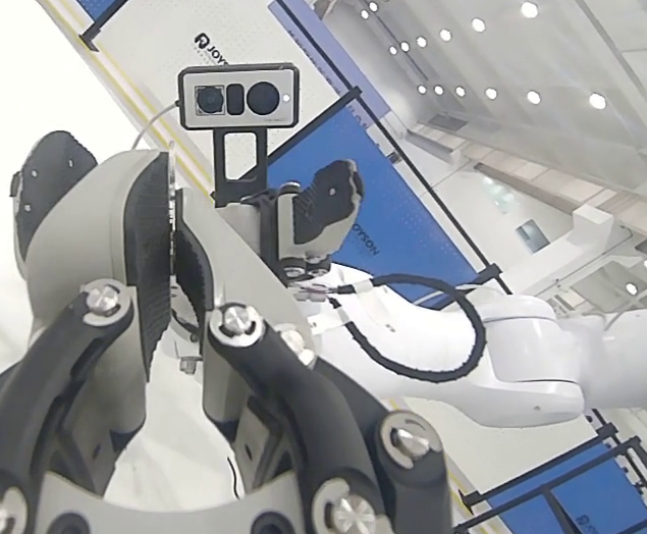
Operator: closest to cam between the point at (535, 47) and the point at (464, 193)?
Robot: point at (535, 47)
Operator: Now find how far the point at (129, 68) is from the point at (535, 47). Measure in m. Digits only.
Robot: 4.52
Operator: If you measured from the camera, would the point at (560, 513) or the point at (489, 113) be closer?
Robot: point at (560, 513)
Operator: depth from camera for the point at (76, 326)
Measure in m. Digits only.
Robot: 0.08
Operator: Can you tell me which is farther away, the point at (129, 68) or the point at (520, 224)?
Robot: point at (520, 224)
